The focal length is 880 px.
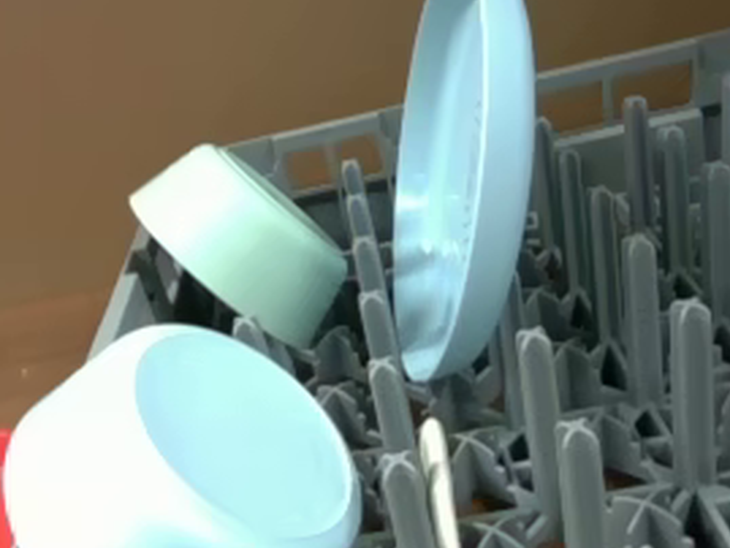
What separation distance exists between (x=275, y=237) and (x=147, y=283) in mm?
65

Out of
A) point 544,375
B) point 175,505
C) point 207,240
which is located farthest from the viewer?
point 207,240

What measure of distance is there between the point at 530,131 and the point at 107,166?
0.372 meters

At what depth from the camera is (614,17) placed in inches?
22.64

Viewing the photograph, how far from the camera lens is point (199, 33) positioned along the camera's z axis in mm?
563

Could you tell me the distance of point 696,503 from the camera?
13.04 inches

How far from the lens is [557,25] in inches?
22.65

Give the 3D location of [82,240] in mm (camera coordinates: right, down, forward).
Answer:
(-204, -24, 621)

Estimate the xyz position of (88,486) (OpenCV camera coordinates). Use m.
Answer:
(-0.078, 0.060, 0.240)

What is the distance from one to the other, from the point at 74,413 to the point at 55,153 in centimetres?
37.9

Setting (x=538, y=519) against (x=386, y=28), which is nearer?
(x=538, y=519)

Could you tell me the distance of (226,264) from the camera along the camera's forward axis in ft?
1.284

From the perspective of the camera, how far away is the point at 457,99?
445mm

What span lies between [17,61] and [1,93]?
0.026 meters

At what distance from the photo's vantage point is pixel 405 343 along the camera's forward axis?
17.11 inches

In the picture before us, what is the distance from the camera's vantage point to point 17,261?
62.6 cm

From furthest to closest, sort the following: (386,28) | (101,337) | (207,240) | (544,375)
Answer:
(386,28) > (207,240) > (101,337) > (544,375)

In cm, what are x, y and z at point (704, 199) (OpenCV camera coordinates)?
(15.0, -3.3, 40.8)

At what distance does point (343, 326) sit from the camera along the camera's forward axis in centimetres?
45.4

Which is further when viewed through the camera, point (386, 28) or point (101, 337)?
point (386, 28)

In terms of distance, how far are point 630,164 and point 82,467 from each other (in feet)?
1.181

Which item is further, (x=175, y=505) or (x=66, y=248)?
(x=66, y=248)

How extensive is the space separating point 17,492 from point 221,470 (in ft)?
0.200
